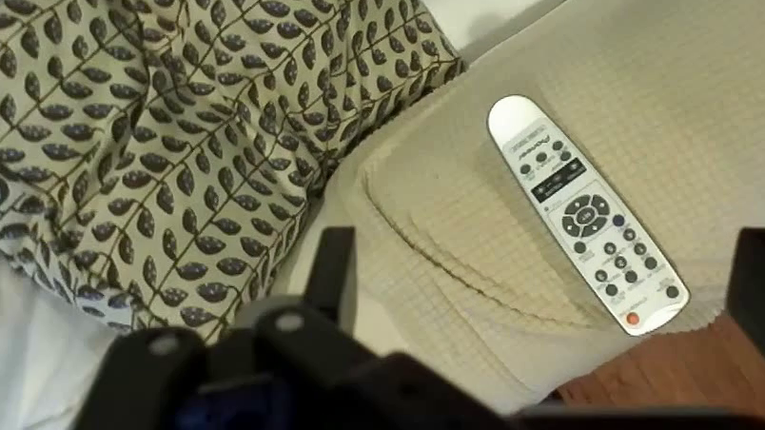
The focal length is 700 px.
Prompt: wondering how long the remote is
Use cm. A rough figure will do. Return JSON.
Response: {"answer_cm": 17}

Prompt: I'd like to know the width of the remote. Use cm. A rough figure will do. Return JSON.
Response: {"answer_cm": 4}

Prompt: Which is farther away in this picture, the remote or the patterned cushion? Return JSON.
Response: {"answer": "patterned cushion"}

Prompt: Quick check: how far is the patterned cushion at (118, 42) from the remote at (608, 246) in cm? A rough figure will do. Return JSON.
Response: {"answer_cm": 37}

